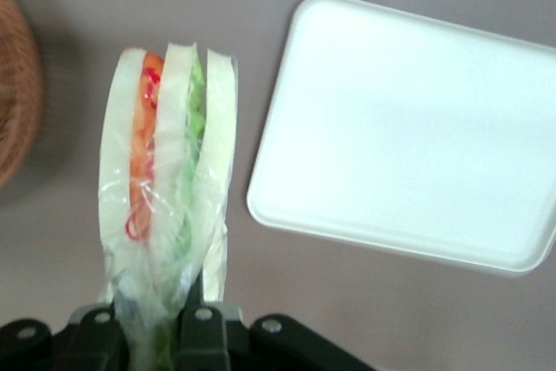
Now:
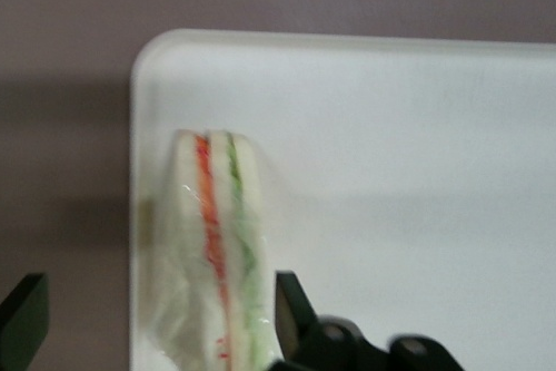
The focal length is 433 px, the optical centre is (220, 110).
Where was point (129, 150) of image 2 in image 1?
[276, 59]
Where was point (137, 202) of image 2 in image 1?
[274, 91]
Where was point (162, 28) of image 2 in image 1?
out of view
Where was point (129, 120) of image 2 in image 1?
[280, 40]
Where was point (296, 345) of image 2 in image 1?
on the gripper
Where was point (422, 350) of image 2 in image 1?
on the gripper
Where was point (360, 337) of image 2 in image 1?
on the gripper
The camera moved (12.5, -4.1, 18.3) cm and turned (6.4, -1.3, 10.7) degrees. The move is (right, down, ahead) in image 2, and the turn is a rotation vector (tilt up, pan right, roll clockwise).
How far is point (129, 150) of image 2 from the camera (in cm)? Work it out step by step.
In image 1: (276, 59)
Lens distortion: small
With the camera's turn undone = (276, 59) rotated by (-6.4, 1.3, -10.7) degrees = (280, 97)
Disparity in x = 280 - 129 = 151 px
Pixels from centre = 280 - 220 = 60 px
Depth = (focal length · move right - pixels from centre · move ahead) / disparity = (433 · 12.5 - 60 · 18.3) / 151 = (5412.5 - 1098) / 151 = 4314.5 / 151 = 28.6 cm
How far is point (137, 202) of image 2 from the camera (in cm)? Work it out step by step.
In image 1: (274, 91)
Lens distortion: small
With the camera's turn undone = (274, 91) rotated by (-6.4, 1.3, -10.7) degrees = (284, 128)
Disparity in x = 284 - 137 = 147 px
Pixels from centre = 284 - 220 = 64 px
Depth = (focal length · move right - pixels from centre · move ahead) / disparity = (433 · 12.5 - 64 · 18.3) / 147 = (5412.5 - 1171.2) / 147 = 4241.3 / 147 = 28.9 cm
